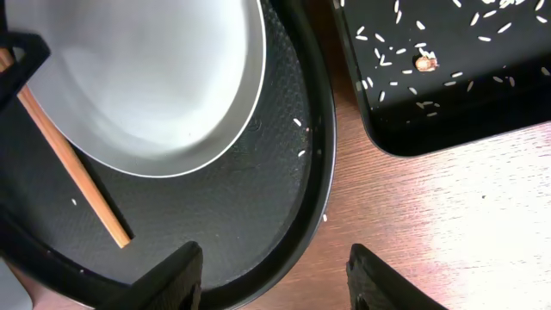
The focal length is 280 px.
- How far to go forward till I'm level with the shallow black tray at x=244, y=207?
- 4.9 in
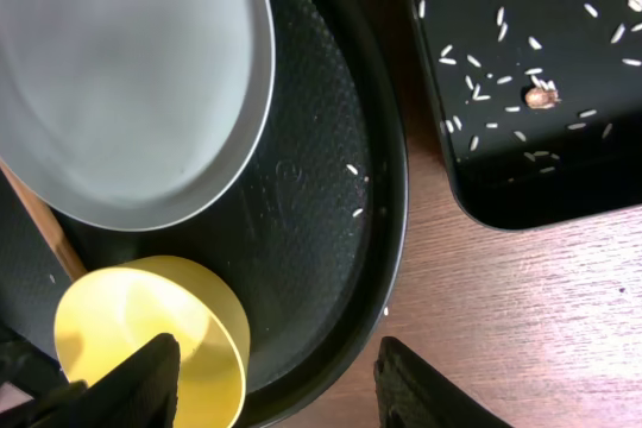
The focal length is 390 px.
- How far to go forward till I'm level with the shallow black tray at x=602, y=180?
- 3.4 in
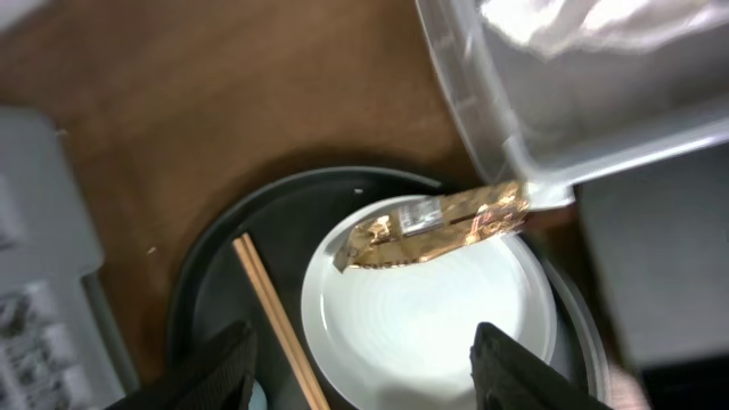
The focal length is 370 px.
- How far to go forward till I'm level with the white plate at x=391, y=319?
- 6.5 in
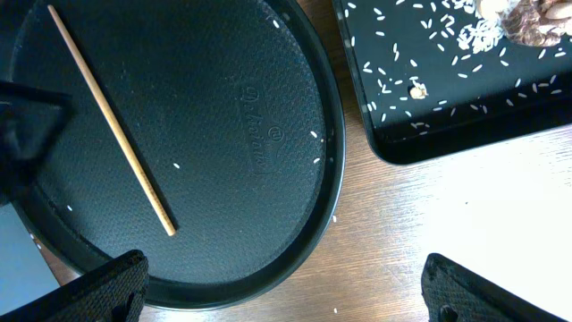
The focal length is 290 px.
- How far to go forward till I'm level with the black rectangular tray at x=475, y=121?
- 6.1 in
